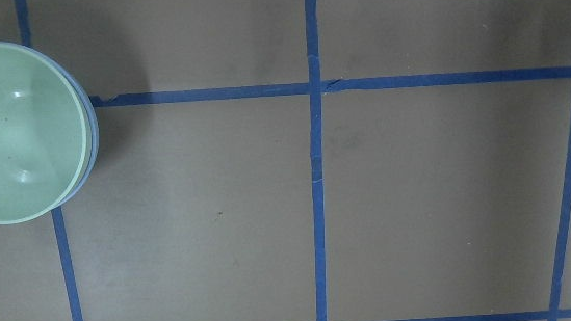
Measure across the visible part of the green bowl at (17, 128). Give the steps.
Actual size ≈ 13.3 cm
Edge pixels: (18, 45), (18, 221)
Apparent size = 221 - 45 = 176 px
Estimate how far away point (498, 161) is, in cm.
44.5
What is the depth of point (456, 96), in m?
0.43
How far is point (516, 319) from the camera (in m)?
0.49
